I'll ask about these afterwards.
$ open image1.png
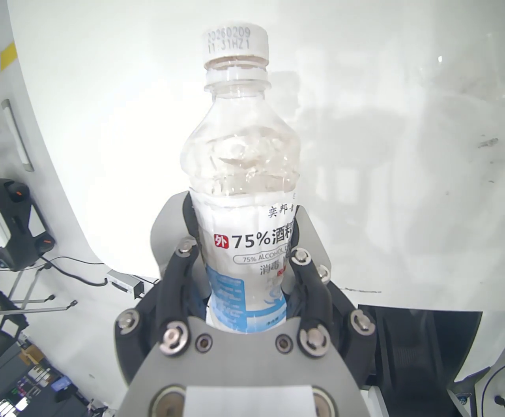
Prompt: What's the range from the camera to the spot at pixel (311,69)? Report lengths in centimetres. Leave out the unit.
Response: 12.7

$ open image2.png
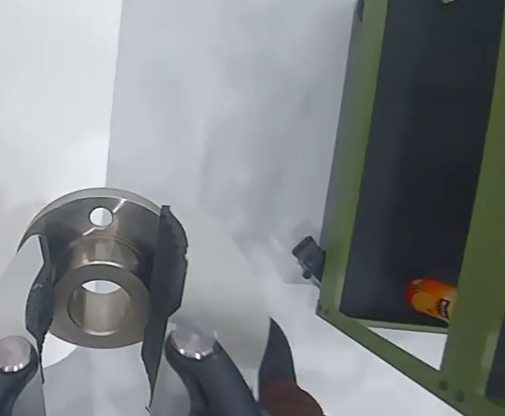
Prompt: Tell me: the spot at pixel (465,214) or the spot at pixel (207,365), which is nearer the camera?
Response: spot at pixel (207,365)

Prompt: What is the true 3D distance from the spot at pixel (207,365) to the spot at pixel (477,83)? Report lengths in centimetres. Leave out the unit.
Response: 91.1

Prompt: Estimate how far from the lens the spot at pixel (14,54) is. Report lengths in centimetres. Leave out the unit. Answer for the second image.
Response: 24.0

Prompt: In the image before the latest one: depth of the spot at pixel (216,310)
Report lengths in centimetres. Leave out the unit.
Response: 12.3

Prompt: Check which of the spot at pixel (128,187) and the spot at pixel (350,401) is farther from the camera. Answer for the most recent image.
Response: spot at pixel (350,401)

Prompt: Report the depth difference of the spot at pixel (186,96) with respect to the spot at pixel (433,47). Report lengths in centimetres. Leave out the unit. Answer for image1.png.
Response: 6.1

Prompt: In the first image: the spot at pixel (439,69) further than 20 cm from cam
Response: No.

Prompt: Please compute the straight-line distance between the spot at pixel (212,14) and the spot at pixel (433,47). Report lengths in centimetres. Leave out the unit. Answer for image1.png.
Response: 14.7

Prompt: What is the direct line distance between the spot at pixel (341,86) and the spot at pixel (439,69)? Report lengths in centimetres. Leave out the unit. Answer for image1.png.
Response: 5.8

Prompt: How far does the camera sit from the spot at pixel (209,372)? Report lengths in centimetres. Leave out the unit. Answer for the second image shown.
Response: 8.1

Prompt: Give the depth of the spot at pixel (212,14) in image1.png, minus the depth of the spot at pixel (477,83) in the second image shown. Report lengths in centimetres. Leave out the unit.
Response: -75.1

